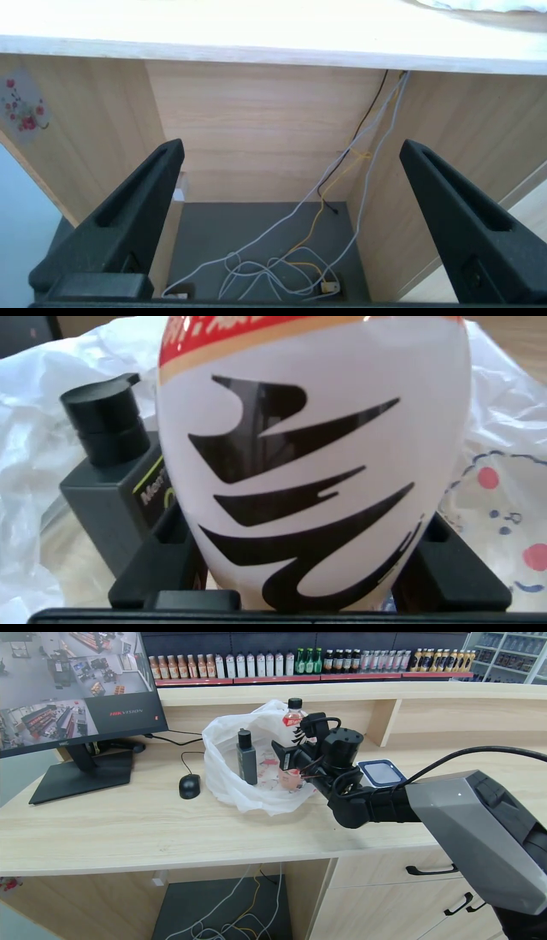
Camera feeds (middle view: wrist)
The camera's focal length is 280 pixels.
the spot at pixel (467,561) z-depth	0.073 m.
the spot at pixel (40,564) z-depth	0.166 m.
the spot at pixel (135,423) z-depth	0.151 m.
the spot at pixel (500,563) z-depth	0.108 m.
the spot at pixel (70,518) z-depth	0.182 m.
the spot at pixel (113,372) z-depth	0.187 m.
